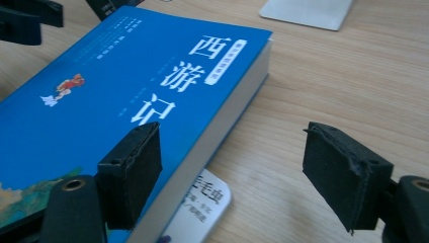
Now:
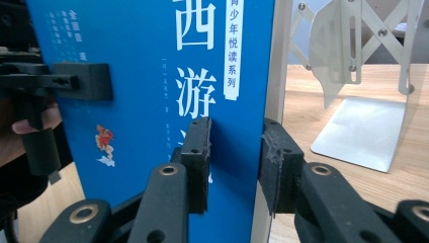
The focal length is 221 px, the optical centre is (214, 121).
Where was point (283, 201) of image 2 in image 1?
on the gripper
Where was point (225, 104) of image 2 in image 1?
moved
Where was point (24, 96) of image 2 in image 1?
out of view
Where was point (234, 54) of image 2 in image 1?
moved
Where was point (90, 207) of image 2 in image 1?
on the gripper
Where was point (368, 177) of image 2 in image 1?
[318, 37]
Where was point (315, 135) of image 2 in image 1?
[266, 0]
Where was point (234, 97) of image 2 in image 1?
moved
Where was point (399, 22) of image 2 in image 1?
out of view
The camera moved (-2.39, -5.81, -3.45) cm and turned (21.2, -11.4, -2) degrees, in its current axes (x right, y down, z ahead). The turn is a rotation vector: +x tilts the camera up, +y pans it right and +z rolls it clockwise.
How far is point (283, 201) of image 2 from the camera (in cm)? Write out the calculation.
In image 1: it moves with the camera, so can't triangulate
Estimated depth ≈ 7.6 cm
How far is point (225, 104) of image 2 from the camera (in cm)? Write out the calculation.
In image 1: it moved, so can't triangulate
Estimated depth ≈ 9.5 cm
